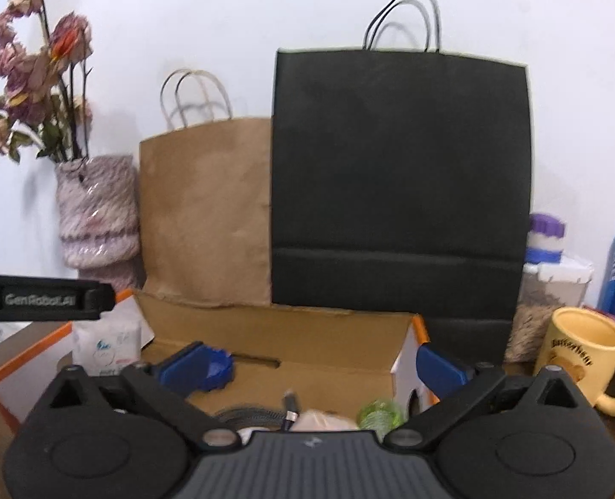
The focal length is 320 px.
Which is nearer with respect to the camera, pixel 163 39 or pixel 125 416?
pixel 125 416

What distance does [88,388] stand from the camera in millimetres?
63

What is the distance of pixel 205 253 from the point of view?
0.363 metres

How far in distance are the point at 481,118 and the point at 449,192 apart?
79 mm

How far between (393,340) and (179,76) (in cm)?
45.3

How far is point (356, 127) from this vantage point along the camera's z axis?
0.270 m

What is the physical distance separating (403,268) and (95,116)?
550 millimetres

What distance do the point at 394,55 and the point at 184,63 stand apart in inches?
12.27

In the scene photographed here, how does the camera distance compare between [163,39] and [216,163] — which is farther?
[163,39]

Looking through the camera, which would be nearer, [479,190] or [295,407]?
[295,407]

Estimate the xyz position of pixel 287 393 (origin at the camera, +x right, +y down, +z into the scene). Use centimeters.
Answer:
(-1.9, 13.5, 27.7)

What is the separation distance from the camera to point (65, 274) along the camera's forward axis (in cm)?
52.9

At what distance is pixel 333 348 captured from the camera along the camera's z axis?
307mm

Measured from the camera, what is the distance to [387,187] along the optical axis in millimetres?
275

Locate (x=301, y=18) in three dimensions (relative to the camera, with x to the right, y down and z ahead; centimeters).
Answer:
(-1.0, -31.3, 34.4)

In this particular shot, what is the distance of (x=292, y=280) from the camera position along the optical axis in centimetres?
30.8

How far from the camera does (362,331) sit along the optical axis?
0.296 m
